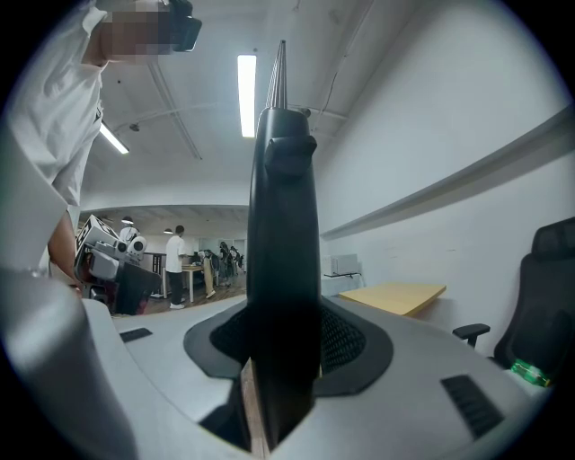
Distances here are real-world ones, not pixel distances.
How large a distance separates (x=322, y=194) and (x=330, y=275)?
1788mm

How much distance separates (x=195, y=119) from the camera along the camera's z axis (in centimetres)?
182.5

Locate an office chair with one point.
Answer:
(544,296)

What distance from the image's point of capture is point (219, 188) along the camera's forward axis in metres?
3.019

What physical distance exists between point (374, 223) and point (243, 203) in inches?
106.72

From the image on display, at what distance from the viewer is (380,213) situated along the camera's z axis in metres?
1.499

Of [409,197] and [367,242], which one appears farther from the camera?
[367,242]

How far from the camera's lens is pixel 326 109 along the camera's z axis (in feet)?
5.460

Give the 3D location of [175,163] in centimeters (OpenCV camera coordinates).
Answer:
(-301.9, -178.6, 278.0)

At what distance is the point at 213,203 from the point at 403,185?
3.469 m

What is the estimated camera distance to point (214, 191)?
117.21 inches

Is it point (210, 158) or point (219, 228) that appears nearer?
point (210, 158)

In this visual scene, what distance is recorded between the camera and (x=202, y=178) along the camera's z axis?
2.946 meters

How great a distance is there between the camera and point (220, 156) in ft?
9.751

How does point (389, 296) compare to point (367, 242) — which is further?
point (367, 242)

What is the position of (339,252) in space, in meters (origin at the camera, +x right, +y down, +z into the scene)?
(0.941, 0.431, 2.445)

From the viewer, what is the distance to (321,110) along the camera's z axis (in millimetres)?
1652

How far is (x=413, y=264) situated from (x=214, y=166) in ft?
13.839
